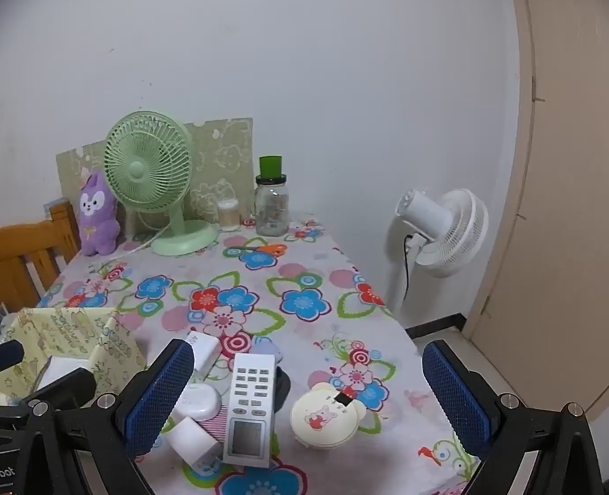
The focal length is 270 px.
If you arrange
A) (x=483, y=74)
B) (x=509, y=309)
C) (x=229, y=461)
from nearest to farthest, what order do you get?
(x=229, y=461)
(x=483, y=74)
(x=509, y=309)

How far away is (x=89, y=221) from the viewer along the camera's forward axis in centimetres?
53.4

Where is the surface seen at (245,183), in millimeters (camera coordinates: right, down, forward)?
(-161, -176, 724)

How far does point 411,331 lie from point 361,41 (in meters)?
1.25

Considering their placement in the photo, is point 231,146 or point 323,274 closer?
point 323,274

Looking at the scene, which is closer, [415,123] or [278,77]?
[278,77]

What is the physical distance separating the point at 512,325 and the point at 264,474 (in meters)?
1.26

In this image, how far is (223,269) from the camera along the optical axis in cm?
52.0

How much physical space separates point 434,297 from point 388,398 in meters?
1.03

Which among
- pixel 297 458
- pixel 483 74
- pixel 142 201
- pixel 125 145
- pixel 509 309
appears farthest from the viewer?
pixel 509 309

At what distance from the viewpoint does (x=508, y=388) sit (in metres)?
0.91

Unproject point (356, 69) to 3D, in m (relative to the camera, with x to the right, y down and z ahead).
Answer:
(0.143, -0.501, 0.643)

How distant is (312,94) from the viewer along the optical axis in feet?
2.15

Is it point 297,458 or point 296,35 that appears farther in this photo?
point 296,35

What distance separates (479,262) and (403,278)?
0.45 meters

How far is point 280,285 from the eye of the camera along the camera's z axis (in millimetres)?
473

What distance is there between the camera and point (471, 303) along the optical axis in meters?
1.24

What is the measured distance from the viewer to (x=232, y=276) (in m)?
0.50

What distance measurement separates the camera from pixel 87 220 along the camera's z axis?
0.53 metres

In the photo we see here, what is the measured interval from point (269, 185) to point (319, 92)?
1.014 feet

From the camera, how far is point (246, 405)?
0.23 m

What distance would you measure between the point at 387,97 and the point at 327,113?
0.20 m

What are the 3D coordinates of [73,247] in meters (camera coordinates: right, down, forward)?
(-0.677, -0.013, 0.590)
